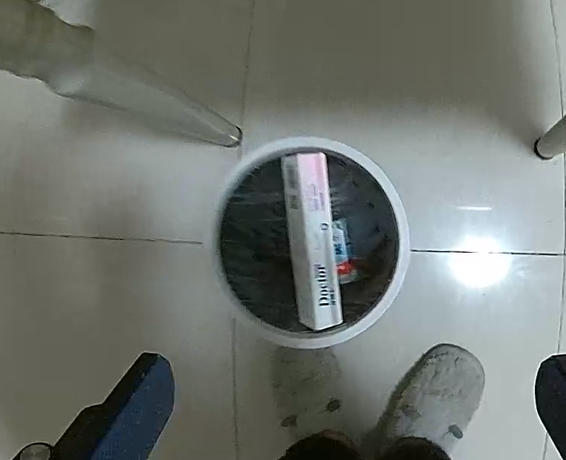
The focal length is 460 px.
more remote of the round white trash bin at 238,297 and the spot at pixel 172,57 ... the spot at pixel 172,57
